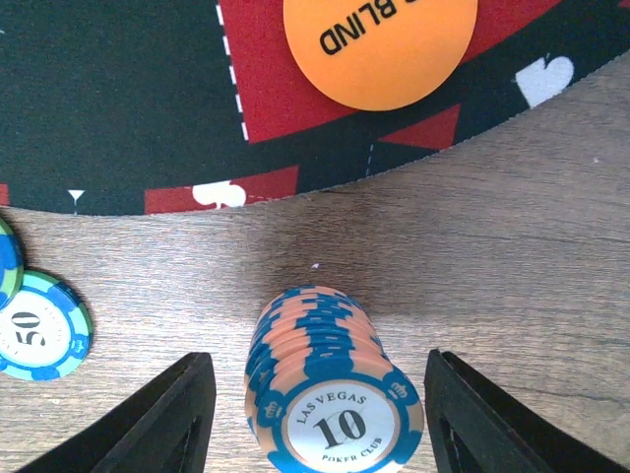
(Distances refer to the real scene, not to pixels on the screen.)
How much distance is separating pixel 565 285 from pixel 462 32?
0.280 ft

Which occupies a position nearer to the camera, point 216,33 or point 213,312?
point 216,33

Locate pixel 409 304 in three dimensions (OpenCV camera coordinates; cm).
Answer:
(3.1, 2.2, 12.6)

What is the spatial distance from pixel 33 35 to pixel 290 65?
0.227ft

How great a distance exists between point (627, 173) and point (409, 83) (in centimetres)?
7.3

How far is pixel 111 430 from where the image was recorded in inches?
2.27

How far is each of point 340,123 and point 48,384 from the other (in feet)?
0.444

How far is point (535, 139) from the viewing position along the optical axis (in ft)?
0.365

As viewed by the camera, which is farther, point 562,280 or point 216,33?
point 562,280

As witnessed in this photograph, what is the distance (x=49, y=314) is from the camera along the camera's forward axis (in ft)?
0.408

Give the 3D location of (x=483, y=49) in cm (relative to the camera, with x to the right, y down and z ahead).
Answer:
(4.6, -5.0, 10.2)

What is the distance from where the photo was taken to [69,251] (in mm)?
122

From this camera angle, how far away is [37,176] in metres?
0.112

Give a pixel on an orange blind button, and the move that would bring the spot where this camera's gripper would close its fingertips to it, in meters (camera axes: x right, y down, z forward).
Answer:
(380, 39), offset (0.016, -0.085, 0.003)

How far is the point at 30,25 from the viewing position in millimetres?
101

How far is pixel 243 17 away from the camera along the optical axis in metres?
0.100

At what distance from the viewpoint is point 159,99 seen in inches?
4.18
